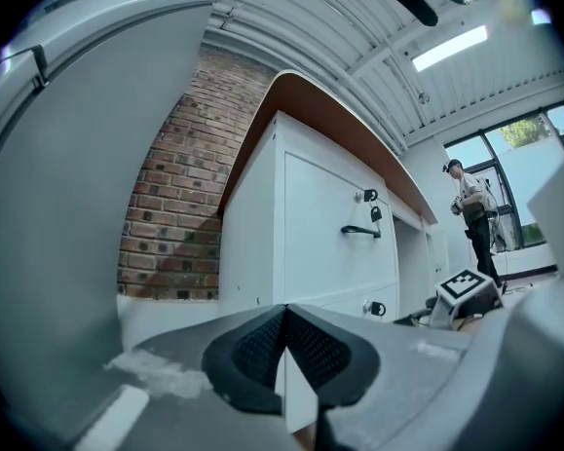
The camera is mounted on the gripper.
- Depth to point 225,267, please. Give it in millimeters.
= 386
- Is point 188,137 farther from the camera than point 157,238, or is it the other way around?
= point 188,137
- From the red brick wall located at 175,200, how far is point 320,293, in millimeters?
= 659
- What's farther from the viewpoint: point 151,245 or the red brick wall located at 175,200?
= red brick wall located at 175,200
- Which is closer to where the photo was taken from, point 320,293 or point 386,141?
= point 320,293
- Depth reading at point 174,220, in millimeters?
= 528
- Distance from point 157,238 to point 225,267, in millimeters?
= 354
- I'm wondering how far point 174,220 is from point 188,137. Give it in millimeters.
= 443
